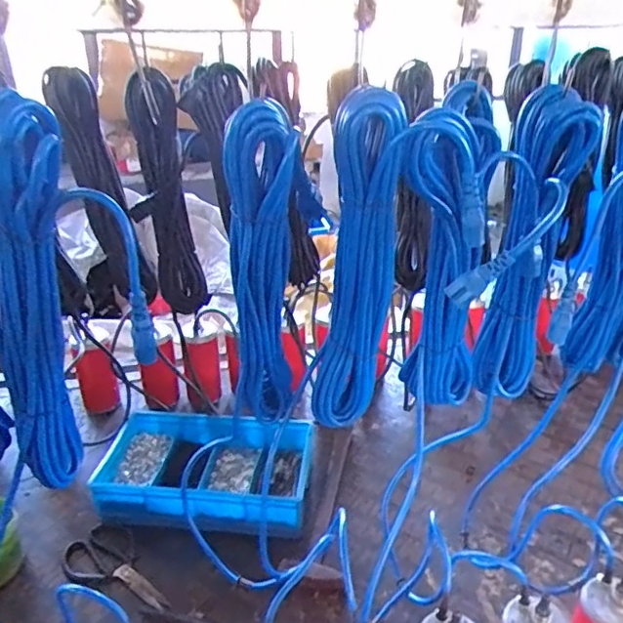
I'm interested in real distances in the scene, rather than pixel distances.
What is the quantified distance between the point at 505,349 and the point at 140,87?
1.807ft

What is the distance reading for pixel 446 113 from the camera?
1.648 ft

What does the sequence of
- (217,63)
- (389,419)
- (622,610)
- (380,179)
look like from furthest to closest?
(389,419) > (217,63) > (622,610) > (380,179)

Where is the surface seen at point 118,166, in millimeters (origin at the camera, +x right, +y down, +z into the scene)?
(-284, -213, 836)

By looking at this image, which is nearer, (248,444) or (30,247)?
(30,247)

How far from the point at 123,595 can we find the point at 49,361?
465mm

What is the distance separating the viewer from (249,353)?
1.922 feet

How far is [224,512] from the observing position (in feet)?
2.846

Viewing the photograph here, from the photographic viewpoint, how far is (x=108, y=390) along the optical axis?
128.4cm

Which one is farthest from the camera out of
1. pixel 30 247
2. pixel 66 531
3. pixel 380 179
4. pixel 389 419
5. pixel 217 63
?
pixel 389 419

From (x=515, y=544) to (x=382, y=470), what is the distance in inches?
12.61

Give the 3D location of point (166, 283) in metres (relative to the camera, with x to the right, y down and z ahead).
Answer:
(-0.221, -0.042, 0.866)

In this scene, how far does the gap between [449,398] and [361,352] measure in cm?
14.1

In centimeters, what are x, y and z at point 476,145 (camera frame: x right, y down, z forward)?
(15.0, -15.2, 51.7)

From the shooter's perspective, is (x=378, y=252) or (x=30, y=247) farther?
(x=378, y=252)

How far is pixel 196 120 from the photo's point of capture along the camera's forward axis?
826 mm

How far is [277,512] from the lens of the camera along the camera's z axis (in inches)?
33.74

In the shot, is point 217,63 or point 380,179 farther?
point 217,63

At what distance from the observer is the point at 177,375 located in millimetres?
1170

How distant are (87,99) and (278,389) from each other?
1.484 ft

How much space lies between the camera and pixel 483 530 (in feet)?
2.938

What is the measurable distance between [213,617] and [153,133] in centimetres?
65.6

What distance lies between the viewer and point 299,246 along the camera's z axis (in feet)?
2.897
